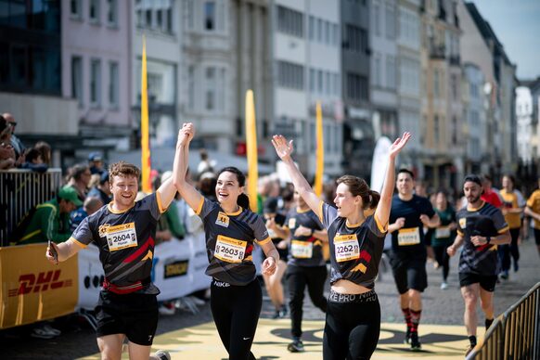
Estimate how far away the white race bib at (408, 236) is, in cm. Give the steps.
Endpoints: (397, 236), (420, 236)
True span ≈ 26.6 cm
Span in pixels = 420 − 397 = 23 px
Focal length ≈ 1160 px
Distance from the camera = focal length × true span / span in pixels = 1160 × 26.6 / 23 = 1341.6 cm
